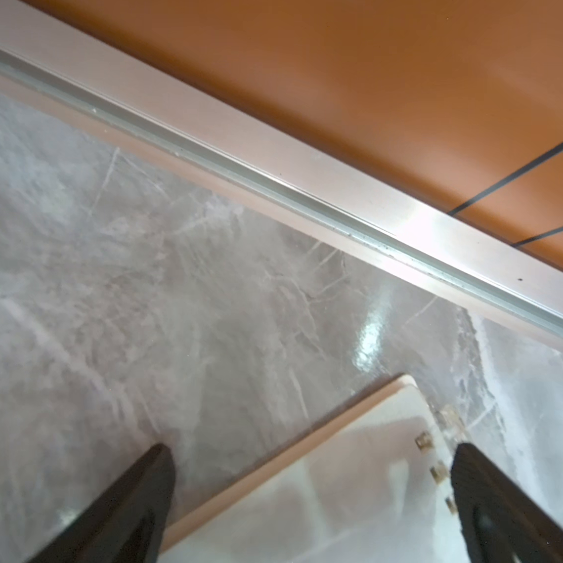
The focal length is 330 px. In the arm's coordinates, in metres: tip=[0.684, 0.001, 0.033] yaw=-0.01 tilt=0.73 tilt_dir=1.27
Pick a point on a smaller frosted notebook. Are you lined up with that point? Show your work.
Smaller frosted notebook: pixel (343, 506)
Spot straight below the gripper: (307, 452)
Offset right in the picture ≈ 0.012 m
Offset up in the picture ≈ -0.016 m
Picture right, in the arm's axes = (cos(yaw), sin(yaw)) = (cos(-0.01), sin(-0.01)) = (1.000, -0.010)
Picture up, in the arm's axes = (-sin(yaw), cos(yaw)) = (0.010, 1.000)
Move = offset right × picture right + offset up × picture up = 0.012 × (1.000, -0.010) + (-0.016) × (0.010, 1.000) = (0.012, -0.016) m
Goal = tip + move = (0.684, 0.001) + (0.012, -0.016) = (0.696, -0.015) m
Length of the move = √(0.012² + (-0.016)²) = 0.02000 m
Lined up (within 0.02 m)? 0.02000 ≥ 0.02, so no
